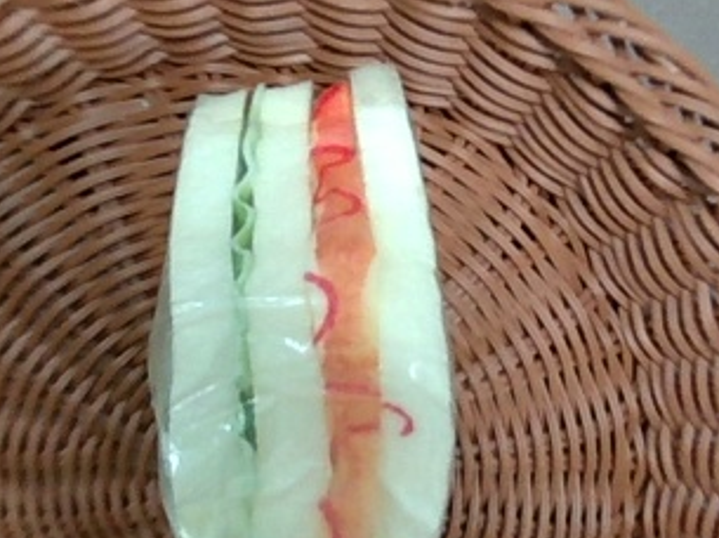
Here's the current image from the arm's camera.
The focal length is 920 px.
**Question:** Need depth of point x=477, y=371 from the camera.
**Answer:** About 240 millimetres.

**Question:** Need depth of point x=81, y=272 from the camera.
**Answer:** About 236 millimetres.

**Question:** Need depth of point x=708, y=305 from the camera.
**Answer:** About 216 millimetres.

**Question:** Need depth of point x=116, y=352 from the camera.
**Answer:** About 242 millimetres.

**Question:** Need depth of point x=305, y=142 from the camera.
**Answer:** About 158 millimetres.

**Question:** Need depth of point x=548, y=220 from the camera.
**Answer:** About 241 millimetres.

